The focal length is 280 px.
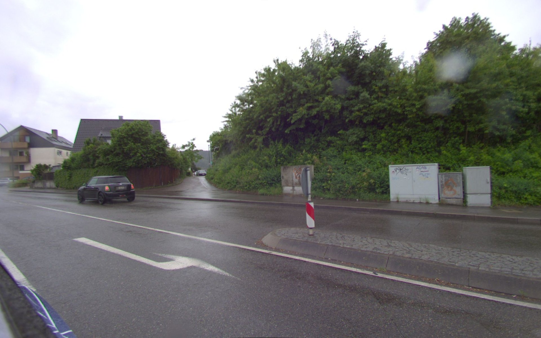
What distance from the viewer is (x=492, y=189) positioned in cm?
1034

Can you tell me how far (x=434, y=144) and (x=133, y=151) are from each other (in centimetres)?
2005

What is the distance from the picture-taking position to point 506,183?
10.7 metres

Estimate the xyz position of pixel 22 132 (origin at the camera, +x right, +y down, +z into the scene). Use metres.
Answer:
(-47.72, -6.82, 55.12)

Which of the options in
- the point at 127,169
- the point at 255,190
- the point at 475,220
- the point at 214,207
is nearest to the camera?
the point at 475,220

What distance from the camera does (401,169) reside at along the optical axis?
11886 mm

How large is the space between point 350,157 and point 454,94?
5.45 m

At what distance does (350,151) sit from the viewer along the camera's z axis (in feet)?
50.1

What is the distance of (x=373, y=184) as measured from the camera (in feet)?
42.0

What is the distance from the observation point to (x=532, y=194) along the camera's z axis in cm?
1035

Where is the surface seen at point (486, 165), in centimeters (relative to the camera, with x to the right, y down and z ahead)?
(810, -8, 1035)

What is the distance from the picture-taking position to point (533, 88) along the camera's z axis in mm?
13432

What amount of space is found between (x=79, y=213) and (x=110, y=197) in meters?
2.68

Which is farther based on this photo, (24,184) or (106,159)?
(24,184)

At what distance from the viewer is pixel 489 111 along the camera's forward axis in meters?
13.0

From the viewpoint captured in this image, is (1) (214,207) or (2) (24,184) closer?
(1) (214,207)

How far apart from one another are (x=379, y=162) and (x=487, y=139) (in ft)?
19.2

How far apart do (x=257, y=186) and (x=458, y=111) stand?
10836mm

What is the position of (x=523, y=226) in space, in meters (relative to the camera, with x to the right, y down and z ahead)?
(6.68, 1.47, 7.30)

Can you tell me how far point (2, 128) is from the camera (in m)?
40.3

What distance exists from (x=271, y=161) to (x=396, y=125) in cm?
736

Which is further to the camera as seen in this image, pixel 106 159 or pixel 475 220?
pixel 106 159

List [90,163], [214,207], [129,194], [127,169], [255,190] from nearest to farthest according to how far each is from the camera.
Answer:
[214,207] < [129,194] < [255,190] < [127,169] < [90,163]
